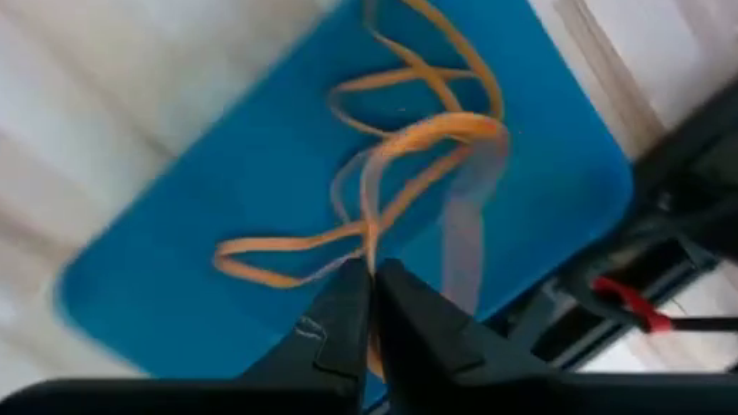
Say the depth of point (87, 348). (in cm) Its depth is about 24.1 cm.
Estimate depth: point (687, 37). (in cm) Estimated at 22.8 cm.
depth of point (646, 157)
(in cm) I'd estimate 24.7 cm.
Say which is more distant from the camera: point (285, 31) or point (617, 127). That's point (617, 127).
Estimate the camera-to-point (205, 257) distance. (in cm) 22.9 cm, roughly.
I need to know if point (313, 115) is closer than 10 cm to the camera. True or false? False.
